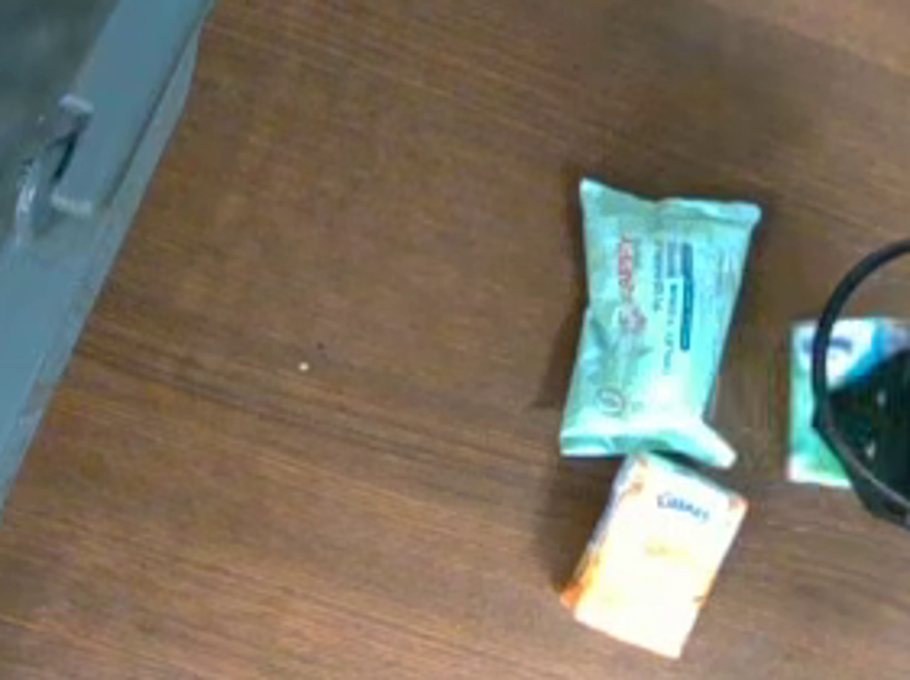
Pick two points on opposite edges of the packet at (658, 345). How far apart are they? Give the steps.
Actual size ≈ 11.4 cm
Opposite edges: (650, 448), (670, 203)
Apparent size = √((670 − 650)² + (448 − 203)²) = 246 px
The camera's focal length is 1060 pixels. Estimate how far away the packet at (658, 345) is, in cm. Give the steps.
Distance from the camera = focal length × actual size / apparent size = 1060 × 11.4 / 246 = 49.1 cm
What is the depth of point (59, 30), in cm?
47.9
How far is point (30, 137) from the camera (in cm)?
46.6
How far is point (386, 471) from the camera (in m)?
0.47
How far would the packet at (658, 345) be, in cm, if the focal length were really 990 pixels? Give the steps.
Distance from the camera = focal length × actual size / apparent size = 990 × 11.4 / 246 = 45.9 cm
